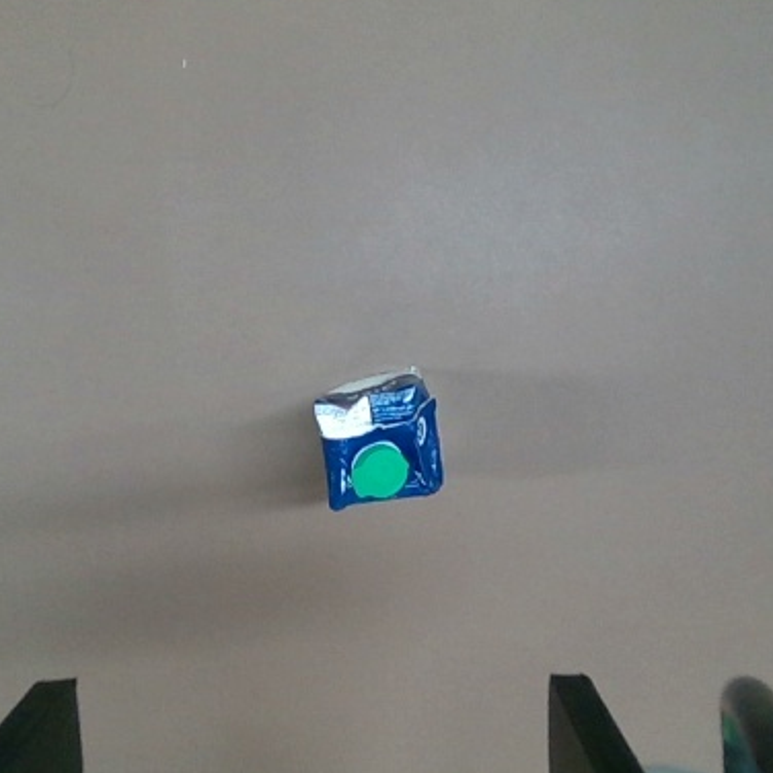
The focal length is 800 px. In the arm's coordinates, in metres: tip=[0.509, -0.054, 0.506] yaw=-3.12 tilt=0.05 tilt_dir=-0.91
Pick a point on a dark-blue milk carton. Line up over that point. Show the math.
Dark-blue milk carton: pixel (377, 418)
Going straight down, the gripper lands at: (359, 462)
Error right in the picture ≈ 0.011 m
Error up in the picture ≈ 0.026 m
Picture right, in the arm's axes = (cos(yaw), sin(yaw)) = (cos(-3.12), sin(-3.12)) = (-1.000, -0.022)
Picture up, in the arm's axes = (-sin(yaw), cos(yaw)) = (0.022, -1.000)
Move = error right * picture right + error up * picture up = 0.011 * (-1.000, -0.022) + 0.026 * (0.022, -1.000) = (-0.010, -0.026) m
New position = tip + move = (0.509, -0.054) + (-0.010, -0.026) = (0.499, -0.080) m
Length of the move = sqrt((-0.010)^2 + (-0.026)^2) = 0.028 m
Lined up to begin with (within 0.02 m)? 0.028 >= 0.02, so no
